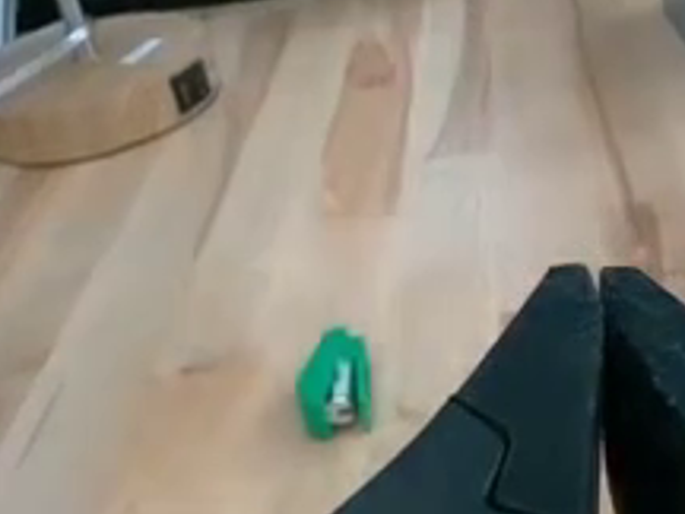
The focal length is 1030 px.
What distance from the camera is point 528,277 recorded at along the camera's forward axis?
40.4 centimetres

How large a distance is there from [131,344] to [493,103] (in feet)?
0.740

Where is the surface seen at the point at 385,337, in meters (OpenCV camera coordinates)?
(0.017, 0.030, 0.395)

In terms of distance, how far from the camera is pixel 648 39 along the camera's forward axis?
565 millimetres

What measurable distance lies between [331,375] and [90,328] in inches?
5.21

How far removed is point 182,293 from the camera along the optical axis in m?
0.450

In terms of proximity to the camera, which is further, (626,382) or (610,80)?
(610,80)

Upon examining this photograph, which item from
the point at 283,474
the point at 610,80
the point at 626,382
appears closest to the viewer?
the point at 626,382

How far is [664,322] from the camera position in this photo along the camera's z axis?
0.295ft

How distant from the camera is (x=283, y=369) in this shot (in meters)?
0.392

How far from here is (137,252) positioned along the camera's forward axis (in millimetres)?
490

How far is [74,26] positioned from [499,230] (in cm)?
31.0

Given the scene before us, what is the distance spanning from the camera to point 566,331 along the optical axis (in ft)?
0.289

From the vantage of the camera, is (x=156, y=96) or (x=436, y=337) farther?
(x=156, y=96)

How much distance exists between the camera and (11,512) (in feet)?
1.189

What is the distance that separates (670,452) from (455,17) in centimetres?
60.2

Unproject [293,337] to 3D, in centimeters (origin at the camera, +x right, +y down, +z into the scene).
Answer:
(-1.7, 3.0, 40.6)

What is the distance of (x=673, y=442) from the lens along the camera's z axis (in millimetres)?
78

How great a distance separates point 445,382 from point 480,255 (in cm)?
7.8

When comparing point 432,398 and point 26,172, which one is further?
point 26,172

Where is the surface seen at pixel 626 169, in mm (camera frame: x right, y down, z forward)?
(128, -39, 454)

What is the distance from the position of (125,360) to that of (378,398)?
109 millimetres

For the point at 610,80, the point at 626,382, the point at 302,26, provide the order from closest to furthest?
the point at 626,382 → the point at 610,80 → the point at 302,26
